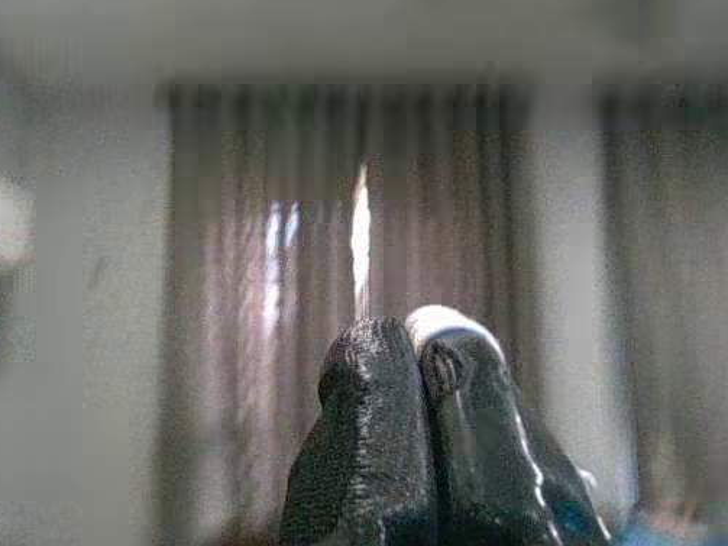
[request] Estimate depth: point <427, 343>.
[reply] 3.3 in.
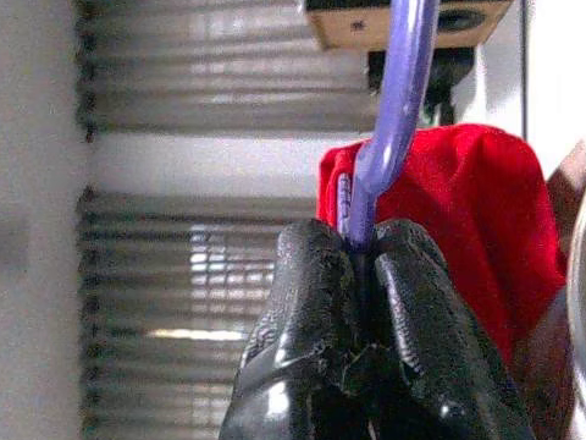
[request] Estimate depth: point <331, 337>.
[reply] 2.5 in.
